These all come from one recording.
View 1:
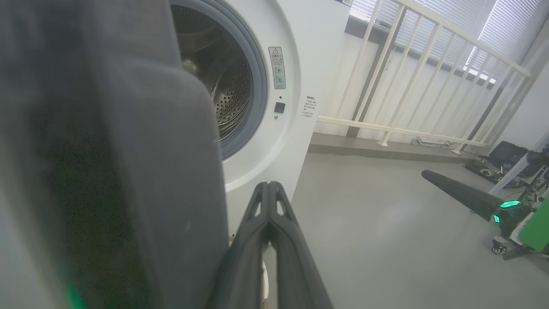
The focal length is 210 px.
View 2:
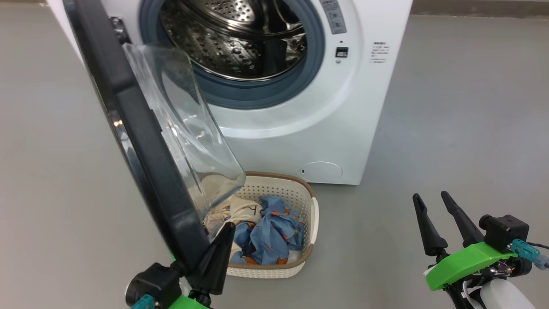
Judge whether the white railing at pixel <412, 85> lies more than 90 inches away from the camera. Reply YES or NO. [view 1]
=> NO
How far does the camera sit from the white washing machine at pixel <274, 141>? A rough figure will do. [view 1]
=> 19 inches
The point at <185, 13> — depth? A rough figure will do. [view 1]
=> 13 inches
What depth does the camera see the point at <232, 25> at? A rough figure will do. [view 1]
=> 14 inches
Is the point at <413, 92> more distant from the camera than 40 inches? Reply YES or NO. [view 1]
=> YES
